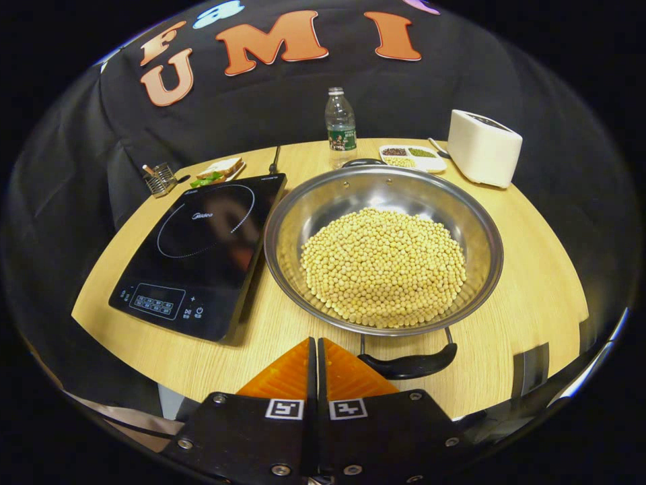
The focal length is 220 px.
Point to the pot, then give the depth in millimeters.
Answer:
(383, 259), 225 millimeters

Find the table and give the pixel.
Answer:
[528,296]

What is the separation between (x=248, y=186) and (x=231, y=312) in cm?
24.7

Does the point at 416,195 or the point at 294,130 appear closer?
the point at 416,195

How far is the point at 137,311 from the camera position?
0.535 feet

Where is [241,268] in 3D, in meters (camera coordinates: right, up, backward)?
(-0.078, -0.028, -0.197)

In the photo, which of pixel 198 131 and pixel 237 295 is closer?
pixel 237 295

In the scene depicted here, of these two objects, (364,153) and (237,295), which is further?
(364,153)

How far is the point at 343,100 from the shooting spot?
31.7 centimetres

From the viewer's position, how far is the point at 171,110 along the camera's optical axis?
529mm

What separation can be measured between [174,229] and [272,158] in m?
0.374

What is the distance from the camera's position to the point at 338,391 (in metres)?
0.076

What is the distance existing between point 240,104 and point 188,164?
15.14 inches

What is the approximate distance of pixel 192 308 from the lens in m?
0.164

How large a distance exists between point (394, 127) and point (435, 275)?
641mm

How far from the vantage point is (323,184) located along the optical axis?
10.31 inches

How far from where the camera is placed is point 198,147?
679mm

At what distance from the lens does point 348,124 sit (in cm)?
35.1

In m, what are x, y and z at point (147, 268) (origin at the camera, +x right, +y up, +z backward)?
(-0.230, -0.037, -0.212)
